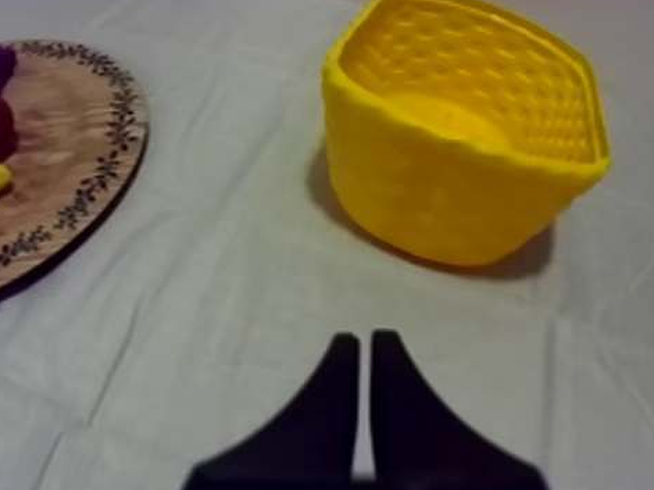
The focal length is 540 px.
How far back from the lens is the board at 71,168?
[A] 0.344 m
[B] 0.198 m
[A] 0.344 m
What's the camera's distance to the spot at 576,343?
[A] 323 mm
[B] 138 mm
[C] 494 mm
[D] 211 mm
[A] 323 mm
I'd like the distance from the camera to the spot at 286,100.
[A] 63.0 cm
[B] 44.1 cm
[B] 44.1 cm
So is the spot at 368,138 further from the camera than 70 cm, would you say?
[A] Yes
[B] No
[B] No
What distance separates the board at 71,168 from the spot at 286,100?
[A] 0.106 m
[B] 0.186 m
[B] 0.186 m
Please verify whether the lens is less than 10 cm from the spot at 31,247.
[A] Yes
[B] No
[B] No
